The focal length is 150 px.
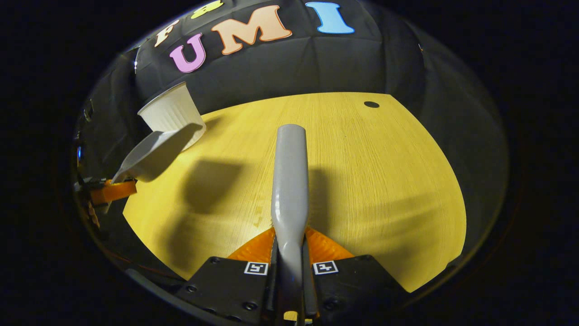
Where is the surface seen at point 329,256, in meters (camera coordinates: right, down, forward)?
(0.026, 0.069, 0.078)

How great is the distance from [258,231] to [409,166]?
0.28 metres

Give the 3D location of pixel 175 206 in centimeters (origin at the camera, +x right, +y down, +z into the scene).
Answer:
(-24.1, 9.5, 22.3)

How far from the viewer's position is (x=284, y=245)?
0.09m

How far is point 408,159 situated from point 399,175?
5.4 cm

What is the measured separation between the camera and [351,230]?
155mm

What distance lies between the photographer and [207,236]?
0.17 metres

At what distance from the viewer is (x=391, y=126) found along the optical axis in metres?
0.28

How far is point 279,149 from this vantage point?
139mm

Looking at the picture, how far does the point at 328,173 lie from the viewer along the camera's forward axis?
222 mm

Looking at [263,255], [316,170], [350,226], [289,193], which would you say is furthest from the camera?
[316,170]

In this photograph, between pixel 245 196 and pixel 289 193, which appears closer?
pixel 289 193

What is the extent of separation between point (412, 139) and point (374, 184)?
186 mm

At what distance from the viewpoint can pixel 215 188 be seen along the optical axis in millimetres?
238

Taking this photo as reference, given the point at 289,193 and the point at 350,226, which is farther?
the point at 350,226

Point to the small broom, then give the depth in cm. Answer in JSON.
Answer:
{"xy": [289, 181], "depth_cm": 11.9}

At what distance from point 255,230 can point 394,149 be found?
0.958ft

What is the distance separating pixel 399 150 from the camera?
0.743 ft
